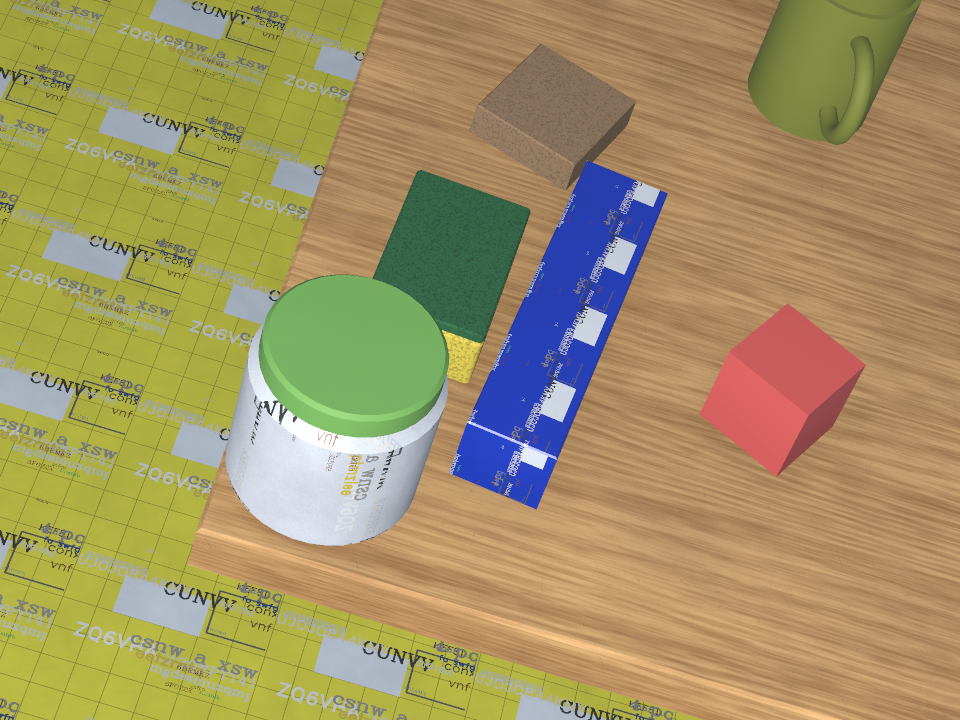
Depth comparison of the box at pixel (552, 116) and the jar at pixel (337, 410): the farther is the box.
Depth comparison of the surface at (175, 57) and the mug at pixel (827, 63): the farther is the surface at (175, 57).
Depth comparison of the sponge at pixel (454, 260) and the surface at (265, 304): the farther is the surface at (265, 304).
